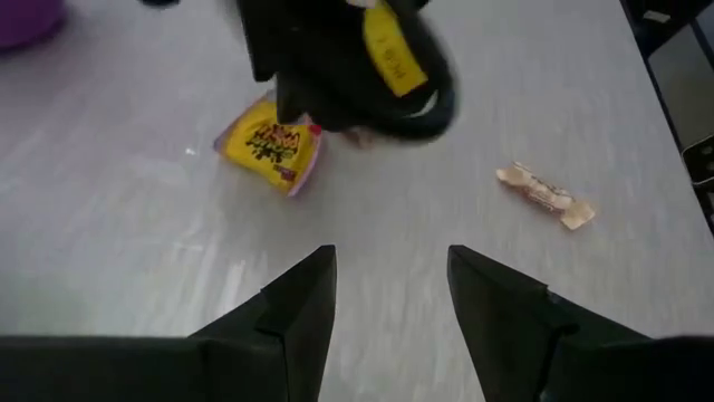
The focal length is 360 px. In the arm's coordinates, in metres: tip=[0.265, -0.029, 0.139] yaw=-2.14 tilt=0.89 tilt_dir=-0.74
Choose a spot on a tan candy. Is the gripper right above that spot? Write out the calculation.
Tan candy: pixel (551, 197)
Spot straight below the gripper: (330, 345)
Gap right in the picture ≈ 0.174 m
Gap up in the picture ≈ 0.117 m
Picture right, in the arm's axes = (cos(yaw), sin(yaw)) = (cos(-2.14), sin(-2.14)) = (-0.539, -0.842)
Picture up, in the arm's axes = (-sin(yaw), cos(yaw)) = (0.842, -0.539)
Move = gap right × picture right + gap up × picture up = 0.174 × (-0.539, -0.842) + 0.117 × (0.842, -0.539) = (0.005, -0.210) m
Goal = tip + move = (0.265, -0.029) + (0.005, -0.210) = (0.270, -0.239) m
Length of the move = √(0.005² + (-0.210)²) = 0.210 m
Lined up (within 0.02 m)? 0.210 ≥ 0.02, so no
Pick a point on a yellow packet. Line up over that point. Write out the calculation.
Yellow packet: pixel (271, 146)
Spot straight below the gripper: (330, 345)
Gap right in the picture ≈ -0.053 m
Gap up in the picture ≈ 0.136 m
Picture right, in the arm's axes = (cos(yaw), sin(yaw)) = (cos(-2.14), sin(-2.14)) = (-0.539, -0.842)
Picture up, in the arm's axes = (-sin(yaw), cos(yaw)) = (0.842, -0.539)
Move = gap right × picture right + gap up × picture up = -0.053 × (-0.539, -0.842) + 0.136 × (0.842, -0.539) = (0.143, -0.029) m
Goal = tip + move = (0.265, -0.029) + (0.143, -0.029) = (0.408, -0.058) m
Length of the move = √(0.143² + (-0.029)²) = 0.146 m
Lined up before moving (within 0.02 m)? 0.146 ≥ 0.02, so no
